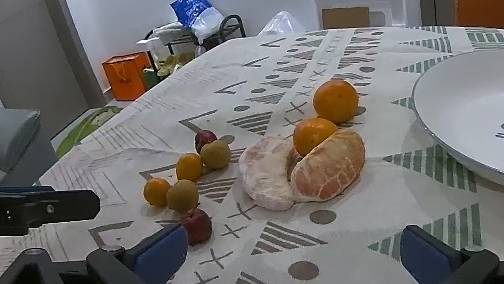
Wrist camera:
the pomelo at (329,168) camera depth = 256 mm
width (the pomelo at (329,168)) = 38 mm
